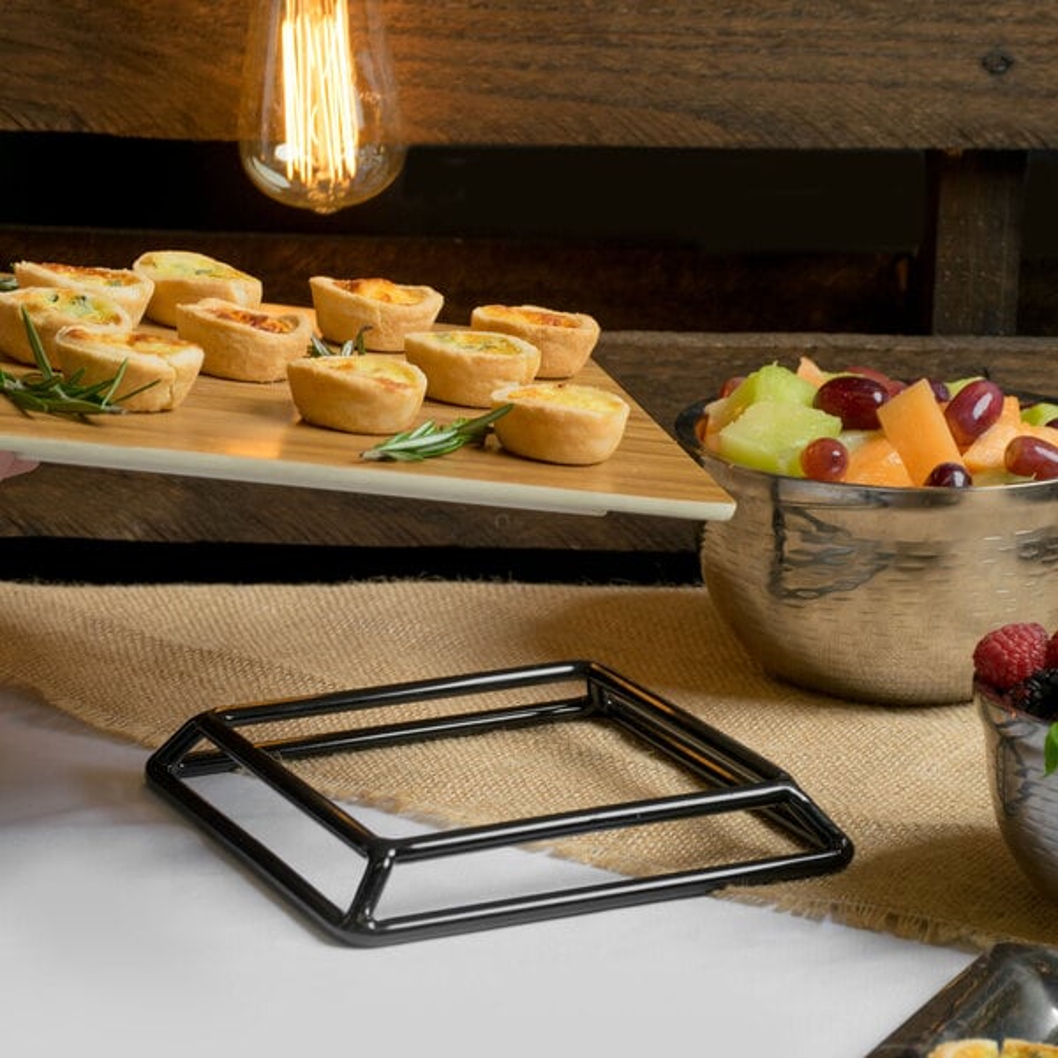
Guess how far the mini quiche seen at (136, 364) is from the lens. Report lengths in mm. 942
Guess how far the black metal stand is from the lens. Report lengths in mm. 916
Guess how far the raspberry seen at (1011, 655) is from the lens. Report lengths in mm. 911
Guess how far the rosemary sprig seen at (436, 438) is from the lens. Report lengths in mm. 928
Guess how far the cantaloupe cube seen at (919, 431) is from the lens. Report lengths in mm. 1059
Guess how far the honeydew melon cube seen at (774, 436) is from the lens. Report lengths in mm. 1072
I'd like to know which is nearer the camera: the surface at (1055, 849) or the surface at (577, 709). surface at (1055, 849)
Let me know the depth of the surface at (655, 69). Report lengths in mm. 1275
